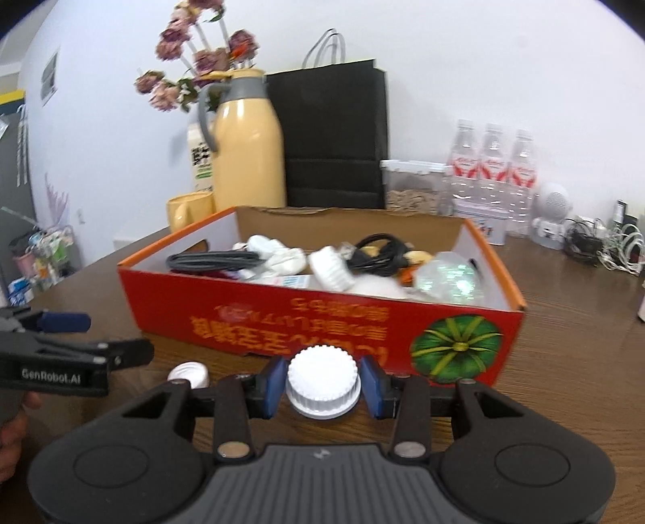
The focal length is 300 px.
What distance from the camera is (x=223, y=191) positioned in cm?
50.4

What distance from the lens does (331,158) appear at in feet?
1.81

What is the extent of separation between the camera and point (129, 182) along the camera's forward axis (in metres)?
0.96

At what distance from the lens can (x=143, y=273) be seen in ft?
0.72

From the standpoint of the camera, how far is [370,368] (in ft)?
0.39

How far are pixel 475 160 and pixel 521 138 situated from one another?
121mm

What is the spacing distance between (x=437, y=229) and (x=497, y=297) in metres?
0.18

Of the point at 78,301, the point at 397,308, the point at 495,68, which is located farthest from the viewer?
the point at 495,68

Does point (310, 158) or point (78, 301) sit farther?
point (310, 158)

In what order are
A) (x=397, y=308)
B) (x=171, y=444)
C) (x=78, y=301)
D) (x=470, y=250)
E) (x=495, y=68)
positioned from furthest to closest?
(x=495, y=68) → (x=78, y=301) → (x=470, y=250) → (x=397, y=308) → (x=171, y=444)

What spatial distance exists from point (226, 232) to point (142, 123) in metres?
0.85

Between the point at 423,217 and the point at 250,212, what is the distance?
0.794ft

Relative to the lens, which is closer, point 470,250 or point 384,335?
point 384,335

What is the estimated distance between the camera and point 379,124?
492mm

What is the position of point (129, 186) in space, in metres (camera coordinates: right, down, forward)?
(-0.784, -0.420, 0.971)

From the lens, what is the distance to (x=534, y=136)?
0.45 metres

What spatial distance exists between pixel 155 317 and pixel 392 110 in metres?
0.60

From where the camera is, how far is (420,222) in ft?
1.19

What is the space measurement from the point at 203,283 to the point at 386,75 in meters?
0.60

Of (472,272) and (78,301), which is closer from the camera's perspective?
(472,272)

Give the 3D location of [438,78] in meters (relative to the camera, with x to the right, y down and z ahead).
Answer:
(0.242, -0.448, 0.481)

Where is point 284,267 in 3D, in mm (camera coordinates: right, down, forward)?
(-39, -24, 302)

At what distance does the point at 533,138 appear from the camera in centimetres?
45.5
